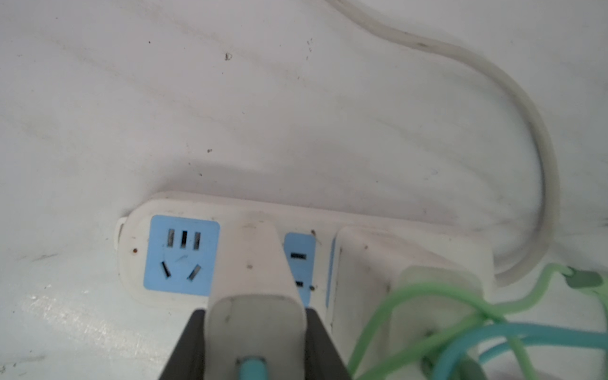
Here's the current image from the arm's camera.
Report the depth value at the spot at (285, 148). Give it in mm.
Close to 184 mm.

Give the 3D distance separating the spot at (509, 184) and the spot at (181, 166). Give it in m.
0.197 m or so.

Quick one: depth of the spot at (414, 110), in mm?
It's 199 mm away.

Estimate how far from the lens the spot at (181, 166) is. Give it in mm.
The depth is 171 mm.

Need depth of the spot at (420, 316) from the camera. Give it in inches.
Close to 4.6 in.

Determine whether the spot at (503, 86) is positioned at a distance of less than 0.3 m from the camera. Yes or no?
Yes

